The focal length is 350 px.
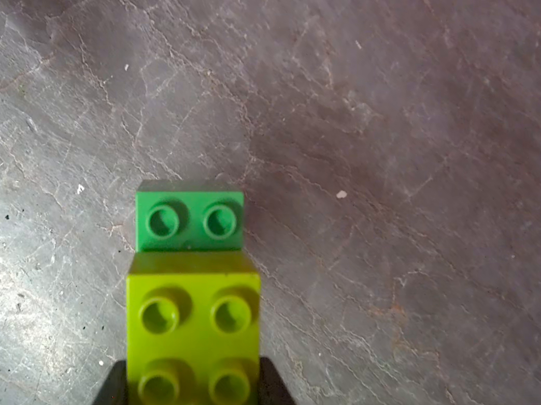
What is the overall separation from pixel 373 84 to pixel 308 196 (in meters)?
0.087

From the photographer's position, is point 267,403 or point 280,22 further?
point 280,22

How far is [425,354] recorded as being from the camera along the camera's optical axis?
1.024 feet

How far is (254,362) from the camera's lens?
85mm

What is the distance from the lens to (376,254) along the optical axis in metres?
0.287

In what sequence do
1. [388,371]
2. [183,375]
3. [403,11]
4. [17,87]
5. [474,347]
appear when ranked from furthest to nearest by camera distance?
1. [474,347]
2. [388,371]
3. [403,11]
4. [17,87]
5. [183,375]

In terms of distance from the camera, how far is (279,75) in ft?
0.802

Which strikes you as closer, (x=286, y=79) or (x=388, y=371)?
(x=286, y=79)

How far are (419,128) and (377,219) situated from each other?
6.8cm

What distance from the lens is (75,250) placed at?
0.209m

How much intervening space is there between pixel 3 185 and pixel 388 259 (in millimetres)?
275

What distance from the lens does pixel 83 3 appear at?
0.193 metres

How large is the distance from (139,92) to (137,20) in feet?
0.140

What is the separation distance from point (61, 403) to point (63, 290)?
7.4 centimetres

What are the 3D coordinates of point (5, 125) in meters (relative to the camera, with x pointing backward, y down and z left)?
(-0.185, -0.045, 0.165)

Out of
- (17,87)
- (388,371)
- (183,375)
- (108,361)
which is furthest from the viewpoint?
(388,371)

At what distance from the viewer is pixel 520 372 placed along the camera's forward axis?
344 millimetres

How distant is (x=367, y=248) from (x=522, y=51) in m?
0.179

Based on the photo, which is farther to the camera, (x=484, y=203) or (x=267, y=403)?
(x=484, y=203)

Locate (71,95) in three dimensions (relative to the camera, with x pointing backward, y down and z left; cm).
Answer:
(-19.7, -6.4, 12.6)

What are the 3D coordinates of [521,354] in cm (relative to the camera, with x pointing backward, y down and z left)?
(-34.2, 11.2, -19.2)

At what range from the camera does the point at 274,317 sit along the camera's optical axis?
10.42 inches

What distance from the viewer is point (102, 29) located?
199mm
